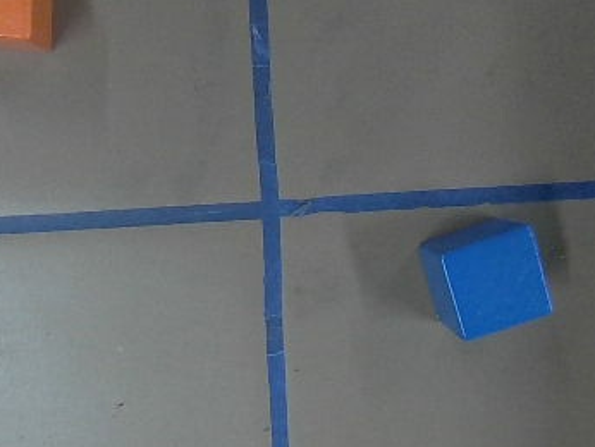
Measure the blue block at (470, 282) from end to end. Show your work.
True size ~ 5.9 cm
Endpoints: (431, 295), (540, 261)
Apparent size = sqrt((540 - 431)**2 + (295 - 261)**2) = 114 px
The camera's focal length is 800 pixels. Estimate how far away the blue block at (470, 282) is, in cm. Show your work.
Depth = focal length * true size / apparent size = 800 * 5.9 / 114 = 41.4 cm
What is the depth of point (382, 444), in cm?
48.7
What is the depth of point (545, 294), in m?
0.414
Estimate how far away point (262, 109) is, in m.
0.439
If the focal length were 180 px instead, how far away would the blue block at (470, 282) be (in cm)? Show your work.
Depth = focal length * true size / apparent size = 180 * 5.9 / 114 = 9.3 cm
